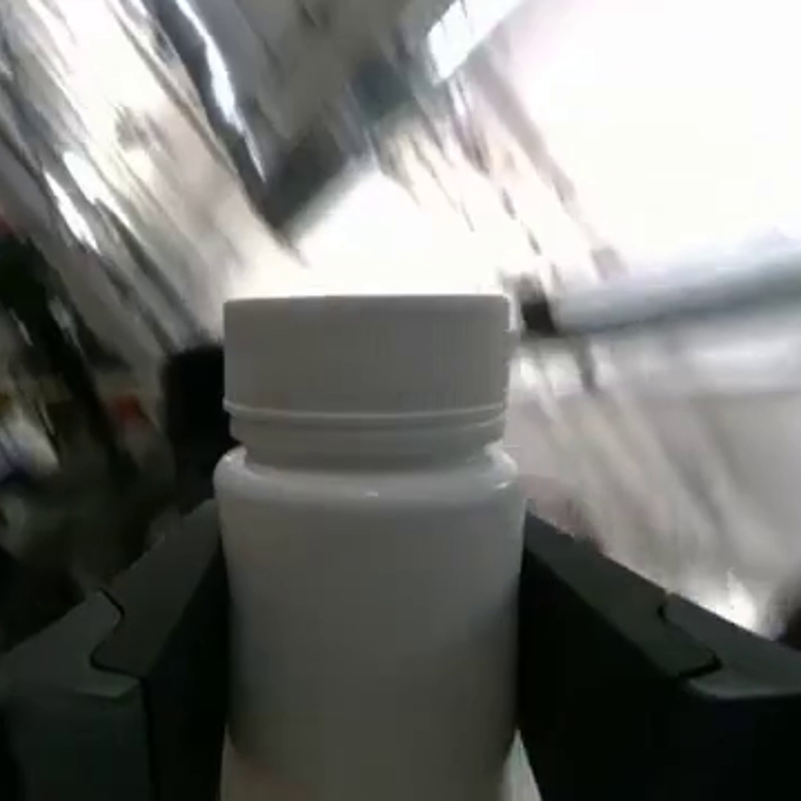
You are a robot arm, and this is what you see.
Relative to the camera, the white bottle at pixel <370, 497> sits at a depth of 7.6 cm.
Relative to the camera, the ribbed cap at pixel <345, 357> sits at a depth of 7.7 cm.
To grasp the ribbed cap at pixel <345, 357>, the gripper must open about 1.3 cm.
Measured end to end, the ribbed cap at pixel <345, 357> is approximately 3.2 cm.
